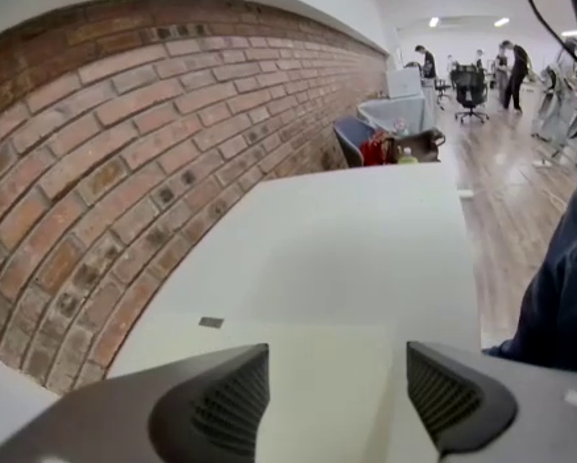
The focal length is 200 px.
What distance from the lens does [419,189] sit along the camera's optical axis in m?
0.336

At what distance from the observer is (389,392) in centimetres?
13.7

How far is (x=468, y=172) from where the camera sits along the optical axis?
1360 millimetres

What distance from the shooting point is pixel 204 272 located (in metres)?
0.442

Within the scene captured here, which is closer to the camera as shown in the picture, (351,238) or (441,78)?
(351,238)

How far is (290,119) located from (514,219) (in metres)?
1.596

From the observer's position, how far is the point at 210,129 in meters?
0.568

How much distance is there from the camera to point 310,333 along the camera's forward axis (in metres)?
0.226

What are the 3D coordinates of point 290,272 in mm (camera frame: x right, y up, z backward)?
(2, -66, -321)

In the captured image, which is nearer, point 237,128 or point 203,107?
point 203,107

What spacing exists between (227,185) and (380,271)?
0.532 meters

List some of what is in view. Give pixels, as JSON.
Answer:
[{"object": "folder", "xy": [323, 443]}]

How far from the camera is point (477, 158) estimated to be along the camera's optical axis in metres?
1.445

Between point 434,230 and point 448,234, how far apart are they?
0.024 m

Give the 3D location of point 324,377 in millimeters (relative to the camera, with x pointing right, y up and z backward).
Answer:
(32, -157, -178)

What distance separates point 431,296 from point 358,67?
235.4 cm

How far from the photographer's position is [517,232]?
0.754 meters

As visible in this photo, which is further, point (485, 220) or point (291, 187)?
point (485, 220)
